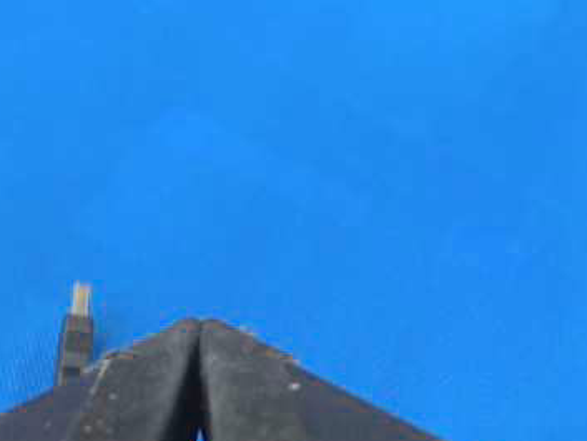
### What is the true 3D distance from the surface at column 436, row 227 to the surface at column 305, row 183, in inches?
1.7 inches

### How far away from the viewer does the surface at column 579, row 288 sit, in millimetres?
350 millimetres

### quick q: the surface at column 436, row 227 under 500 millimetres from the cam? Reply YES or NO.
YES

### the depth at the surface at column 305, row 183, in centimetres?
35.1 centimetres

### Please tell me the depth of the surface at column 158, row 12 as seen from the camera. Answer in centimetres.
39.5 centimetres

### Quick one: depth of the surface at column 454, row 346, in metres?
0.318 metres

